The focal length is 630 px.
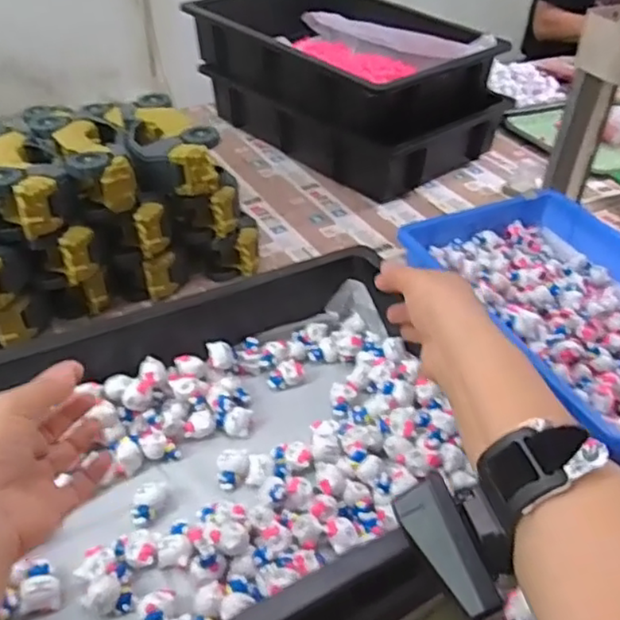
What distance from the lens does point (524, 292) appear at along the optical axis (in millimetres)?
676

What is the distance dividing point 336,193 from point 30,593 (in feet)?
2.098

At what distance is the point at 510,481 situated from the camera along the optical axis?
28.4cm

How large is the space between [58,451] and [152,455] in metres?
0.158

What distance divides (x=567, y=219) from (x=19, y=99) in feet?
5.652

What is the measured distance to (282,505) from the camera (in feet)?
1.599

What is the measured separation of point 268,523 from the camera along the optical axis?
1.554 feet

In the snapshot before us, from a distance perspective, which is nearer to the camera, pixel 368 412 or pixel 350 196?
pixel 368 412

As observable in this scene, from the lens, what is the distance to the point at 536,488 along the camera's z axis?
0.898 ft

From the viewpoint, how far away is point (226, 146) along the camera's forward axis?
3.379 feet

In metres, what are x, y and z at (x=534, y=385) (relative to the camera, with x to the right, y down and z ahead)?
(0.121, 0.040, 0.332)

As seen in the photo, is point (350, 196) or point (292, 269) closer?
point (292, 269)

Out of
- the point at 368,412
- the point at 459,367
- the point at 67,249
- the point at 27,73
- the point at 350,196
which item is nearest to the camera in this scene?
the point at 459,367

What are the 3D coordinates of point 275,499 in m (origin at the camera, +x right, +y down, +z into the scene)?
(-0.025, 0.145, 0.484)

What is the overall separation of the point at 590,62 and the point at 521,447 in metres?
0.604

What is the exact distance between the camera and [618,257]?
73.2 cm

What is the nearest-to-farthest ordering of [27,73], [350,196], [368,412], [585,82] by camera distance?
[368,412] → [585,82] → [350,196] → [27,73]

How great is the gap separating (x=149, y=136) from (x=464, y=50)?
0.534 meters

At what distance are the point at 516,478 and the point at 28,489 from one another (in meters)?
0.226

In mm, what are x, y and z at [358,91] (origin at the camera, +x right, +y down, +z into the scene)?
(66, -286, 821)

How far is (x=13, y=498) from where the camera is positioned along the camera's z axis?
28.8 cm

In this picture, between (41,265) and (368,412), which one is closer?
(368,412)

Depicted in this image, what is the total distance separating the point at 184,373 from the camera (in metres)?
0.588
